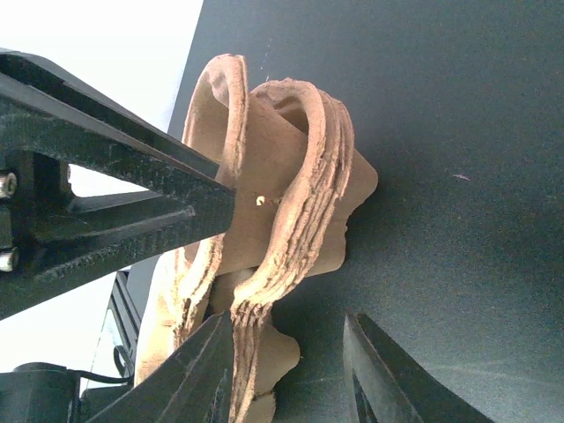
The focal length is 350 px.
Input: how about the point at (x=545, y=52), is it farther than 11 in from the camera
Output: No
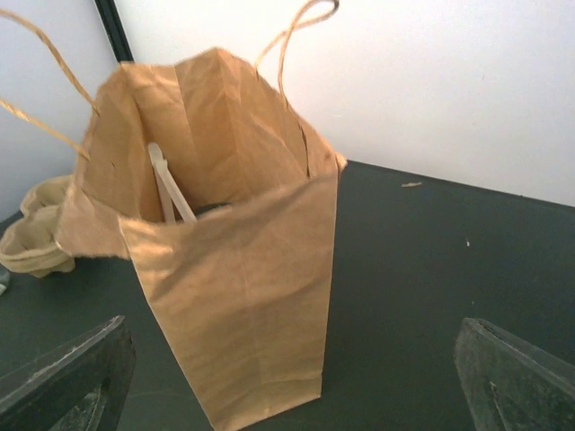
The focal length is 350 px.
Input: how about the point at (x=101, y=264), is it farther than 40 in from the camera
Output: No
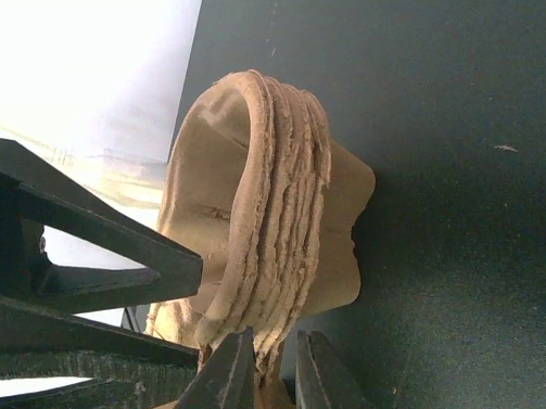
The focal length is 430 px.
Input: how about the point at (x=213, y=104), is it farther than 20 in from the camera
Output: No
